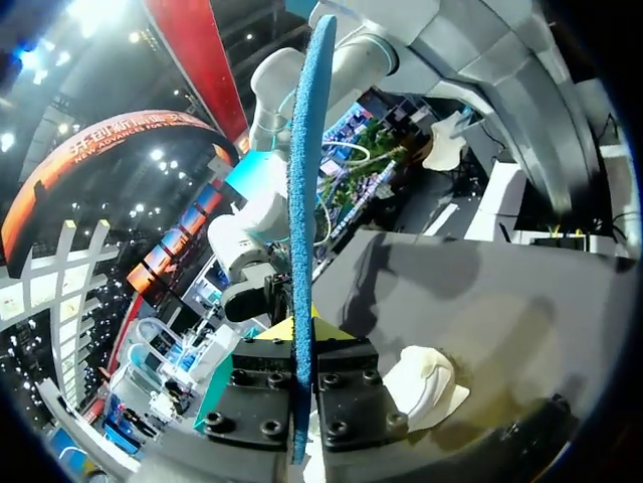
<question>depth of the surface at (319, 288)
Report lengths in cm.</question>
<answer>The surface at (319, 288) sits about 92.3 centimeters away.</answer>
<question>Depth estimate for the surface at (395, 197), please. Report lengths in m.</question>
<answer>Somewhere near 3.091 meters.</answer>
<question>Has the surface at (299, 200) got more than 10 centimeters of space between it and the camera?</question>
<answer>No.</answer>
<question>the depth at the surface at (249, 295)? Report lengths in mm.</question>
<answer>It's 307 millimeters away.</answer>
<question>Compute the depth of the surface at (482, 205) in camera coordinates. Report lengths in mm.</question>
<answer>650 millimeters from the camera.</answer>
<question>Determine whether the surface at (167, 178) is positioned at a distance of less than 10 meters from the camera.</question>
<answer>Yes.</answer>
